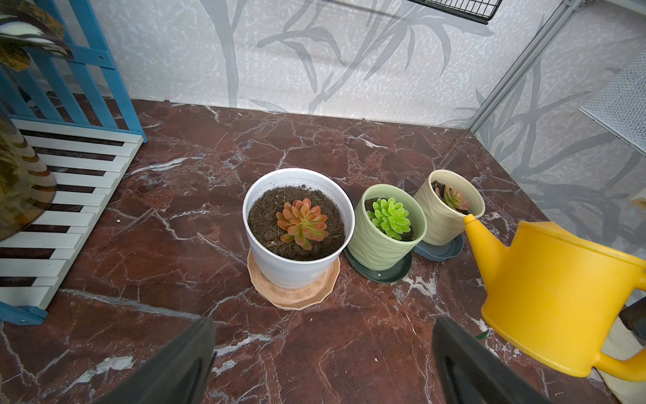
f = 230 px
Hey, how wide's the succulent pot @ x=375, y=250? In centimeters, please. No need to be exact. Leave out the unit. Answer: 13
The white pot @ x=290, y=274 is how far from the camera? In centimeters, please. No need to be exact. Leave out the unit. Answer: 24
The succulent pot @ x=375, y=250 is how far from the camera? In centimeters, please. No need to be exact. Leave out the unit. Answer: 33
